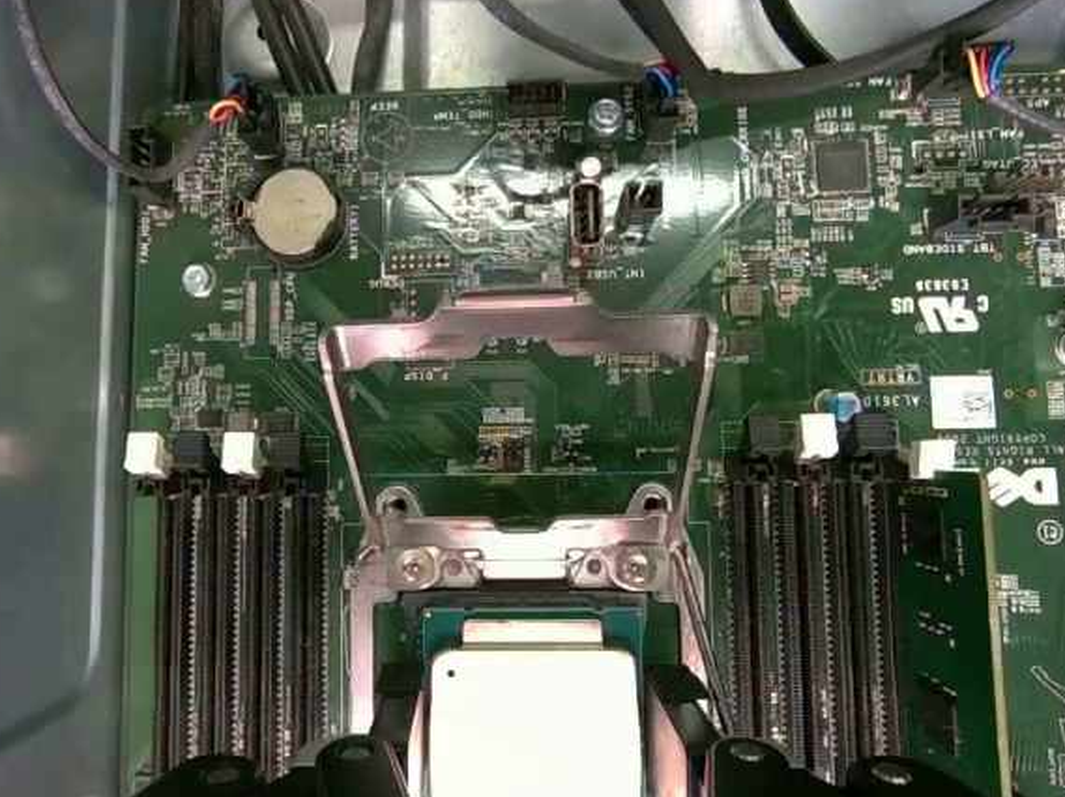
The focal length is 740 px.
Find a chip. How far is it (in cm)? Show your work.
Pixel: (843, 161)
Opposite edges: (815, 167), (867, 167)
Size in pixels = 867 − 815 = 52 px
Real size ≈ 1.1 cm
Distance from the camera = focal length × real size ÷ size in pixels = 740 × 1.1 ÷ 52 = 15.7 cm
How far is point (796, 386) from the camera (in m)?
0.16
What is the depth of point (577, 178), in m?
0.16
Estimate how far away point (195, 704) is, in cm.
16.1
